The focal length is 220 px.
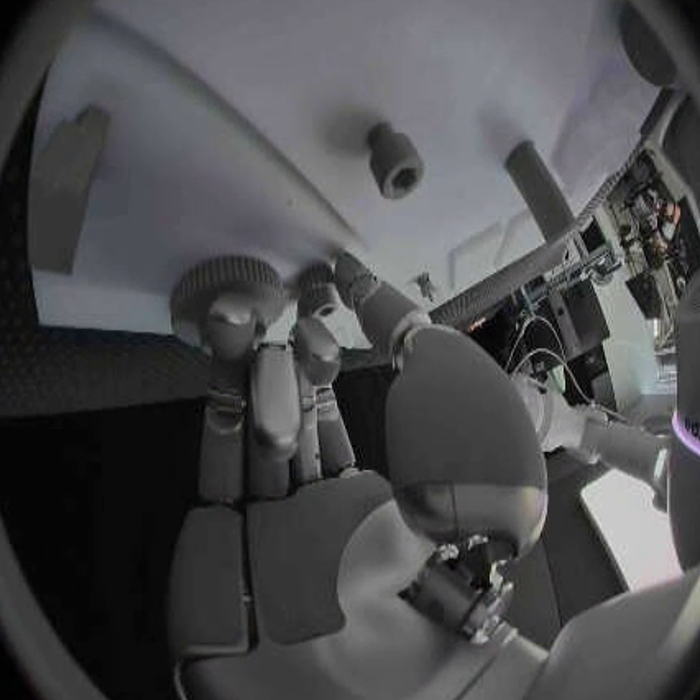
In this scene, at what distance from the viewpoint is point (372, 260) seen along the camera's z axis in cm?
13.6

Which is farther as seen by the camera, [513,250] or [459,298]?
[459,298]

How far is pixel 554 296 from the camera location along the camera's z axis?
0.90 metres

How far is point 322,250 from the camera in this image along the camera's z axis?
0.11 metres

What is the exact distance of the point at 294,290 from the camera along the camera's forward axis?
5.18 inches

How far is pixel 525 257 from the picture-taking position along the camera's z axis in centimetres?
28.3

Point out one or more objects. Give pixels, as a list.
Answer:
- knurled gear (227, 286)

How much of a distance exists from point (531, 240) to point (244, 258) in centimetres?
31.1

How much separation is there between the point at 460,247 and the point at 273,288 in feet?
0.49

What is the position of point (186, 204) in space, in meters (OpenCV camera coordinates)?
(-0.053, -0.037, 0.054)

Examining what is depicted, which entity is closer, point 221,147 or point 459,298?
point 221,147

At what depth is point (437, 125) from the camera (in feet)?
0.16

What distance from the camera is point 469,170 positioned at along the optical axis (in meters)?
0.07

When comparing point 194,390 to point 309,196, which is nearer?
point 309,196

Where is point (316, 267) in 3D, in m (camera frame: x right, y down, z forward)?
(-0.019, -0.037, 0.121)

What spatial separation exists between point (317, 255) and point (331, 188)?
2.04 inches

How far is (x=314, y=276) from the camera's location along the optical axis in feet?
0.40

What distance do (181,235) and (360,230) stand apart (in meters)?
0.07
